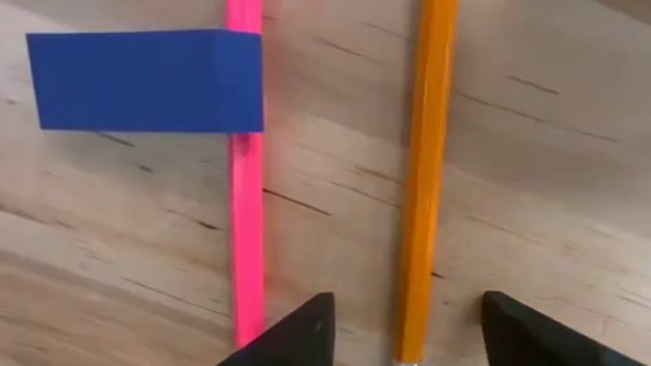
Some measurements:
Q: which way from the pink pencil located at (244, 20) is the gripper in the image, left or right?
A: right
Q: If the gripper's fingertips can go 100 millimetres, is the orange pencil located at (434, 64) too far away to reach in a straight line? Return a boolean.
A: false
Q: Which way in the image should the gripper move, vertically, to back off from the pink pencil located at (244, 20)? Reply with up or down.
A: down
